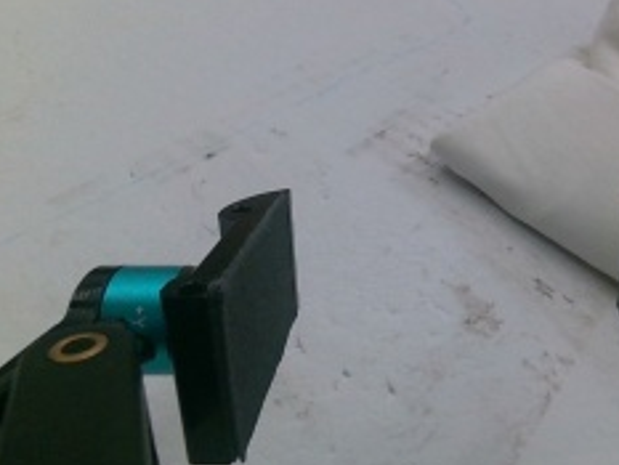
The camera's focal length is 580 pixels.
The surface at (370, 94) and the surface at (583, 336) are 6 inches apart.
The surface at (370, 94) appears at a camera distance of 11 inches.
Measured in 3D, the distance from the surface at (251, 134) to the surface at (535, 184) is 5 inches.
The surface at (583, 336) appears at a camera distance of 7 inches.
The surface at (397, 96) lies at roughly 11 inches from the camera.
